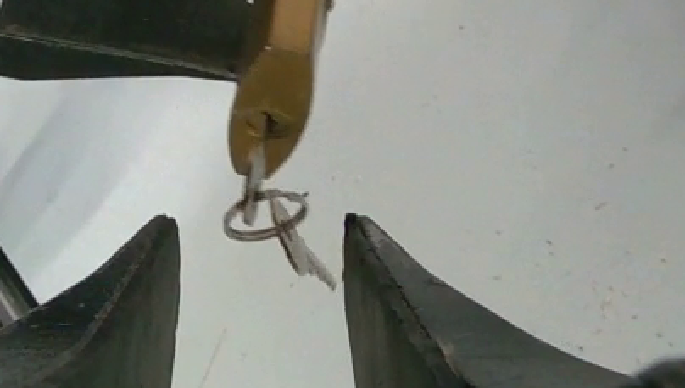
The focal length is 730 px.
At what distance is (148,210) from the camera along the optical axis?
1.357ft

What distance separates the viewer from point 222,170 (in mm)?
400

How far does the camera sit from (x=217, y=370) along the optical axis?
35.3cm

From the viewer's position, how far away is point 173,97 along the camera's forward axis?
440 millimetres

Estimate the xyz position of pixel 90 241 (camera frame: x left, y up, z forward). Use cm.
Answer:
(15.1, -2.8, 42.4)

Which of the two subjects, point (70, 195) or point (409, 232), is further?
point (70, 195)

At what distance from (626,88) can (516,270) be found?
9.1 cm

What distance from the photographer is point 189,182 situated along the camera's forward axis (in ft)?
1.338

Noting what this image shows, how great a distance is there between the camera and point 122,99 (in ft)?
1.510

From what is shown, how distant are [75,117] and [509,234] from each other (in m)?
0.301

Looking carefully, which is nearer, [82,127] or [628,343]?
[628,343]

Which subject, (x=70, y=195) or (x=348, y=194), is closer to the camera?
(x=348, y=194)

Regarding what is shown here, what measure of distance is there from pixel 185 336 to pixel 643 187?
22.2 cm

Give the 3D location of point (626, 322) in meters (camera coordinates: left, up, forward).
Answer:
(-0.104, -0.047, 0.287)

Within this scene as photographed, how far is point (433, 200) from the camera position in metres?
0.339

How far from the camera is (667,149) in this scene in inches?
11.95

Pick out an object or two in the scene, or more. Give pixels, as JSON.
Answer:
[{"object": "key", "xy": [258, 183]}]

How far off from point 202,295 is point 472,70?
0.575 feet
